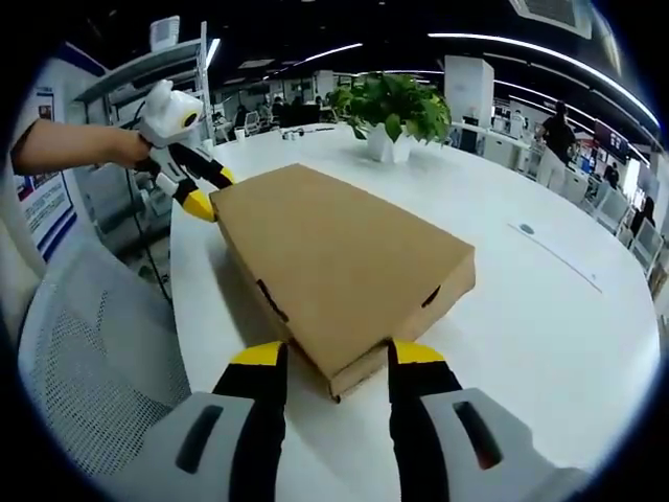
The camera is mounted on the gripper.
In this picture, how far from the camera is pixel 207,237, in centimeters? 35.0
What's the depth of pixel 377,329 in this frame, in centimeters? 10.7
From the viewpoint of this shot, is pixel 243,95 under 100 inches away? no
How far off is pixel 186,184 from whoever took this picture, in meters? 0.210
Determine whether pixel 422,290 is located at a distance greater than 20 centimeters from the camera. no
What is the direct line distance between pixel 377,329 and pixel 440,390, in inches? 2.0
